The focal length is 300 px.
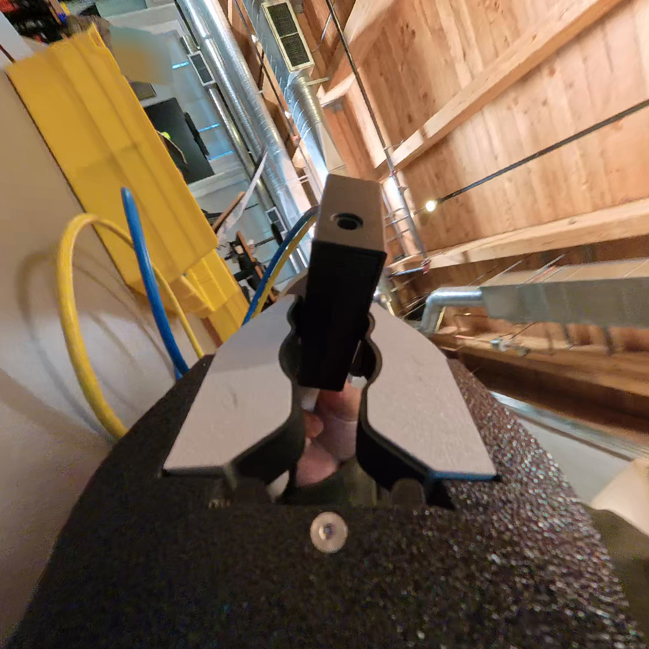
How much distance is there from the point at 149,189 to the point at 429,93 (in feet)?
11.876

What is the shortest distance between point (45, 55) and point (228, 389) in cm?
47.1

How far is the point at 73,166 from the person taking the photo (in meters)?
0.318

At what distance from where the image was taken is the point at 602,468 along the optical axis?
240.9cm

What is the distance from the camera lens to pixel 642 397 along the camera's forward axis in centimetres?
247.8

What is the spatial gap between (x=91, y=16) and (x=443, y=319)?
5.035 m

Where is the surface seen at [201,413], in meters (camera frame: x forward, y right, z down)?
(0.075, -0.030, 0.022)

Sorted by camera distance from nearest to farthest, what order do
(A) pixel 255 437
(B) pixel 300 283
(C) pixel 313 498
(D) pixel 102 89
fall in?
(A) pixel 255 437
(B) pixel 300 283
(C) pixel 313 498
(D) pixel 102 89

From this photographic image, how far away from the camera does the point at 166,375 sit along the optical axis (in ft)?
0.917

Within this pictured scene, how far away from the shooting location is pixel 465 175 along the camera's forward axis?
3061 mm

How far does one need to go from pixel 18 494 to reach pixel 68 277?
106 millimetres

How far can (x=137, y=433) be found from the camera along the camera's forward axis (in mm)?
70

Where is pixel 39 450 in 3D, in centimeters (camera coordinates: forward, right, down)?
(10.9, -10.2, 4.5)

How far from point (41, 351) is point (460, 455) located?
176 millimetres

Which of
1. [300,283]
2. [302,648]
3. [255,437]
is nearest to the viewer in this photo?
[302,648]

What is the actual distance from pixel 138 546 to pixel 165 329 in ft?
0.518

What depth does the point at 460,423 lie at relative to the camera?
0.071 metres

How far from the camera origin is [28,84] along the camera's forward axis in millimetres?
321

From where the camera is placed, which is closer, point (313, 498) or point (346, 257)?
point (346, 257)

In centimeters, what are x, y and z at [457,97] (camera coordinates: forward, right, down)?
(234.6, 105.2, -178.5)

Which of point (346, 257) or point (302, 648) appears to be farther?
point (346, 257)

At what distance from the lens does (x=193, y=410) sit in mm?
75

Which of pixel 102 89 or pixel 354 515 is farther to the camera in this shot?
pixel 102 89
